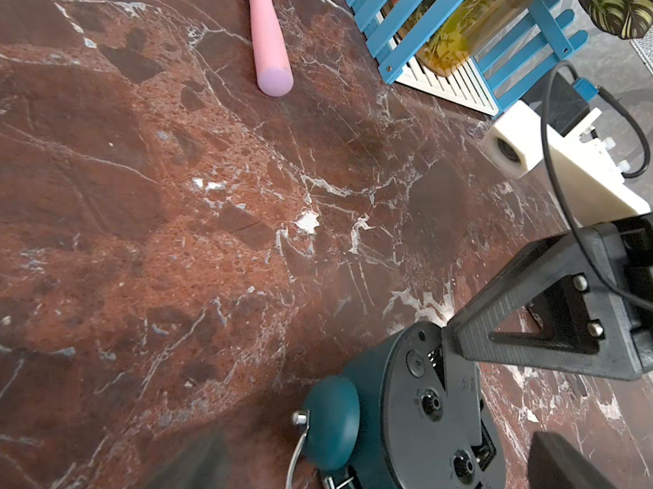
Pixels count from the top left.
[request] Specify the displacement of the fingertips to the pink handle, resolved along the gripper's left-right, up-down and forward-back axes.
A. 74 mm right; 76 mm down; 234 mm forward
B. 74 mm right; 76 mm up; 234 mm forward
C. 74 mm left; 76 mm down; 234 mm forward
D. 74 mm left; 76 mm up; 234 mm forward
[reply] D
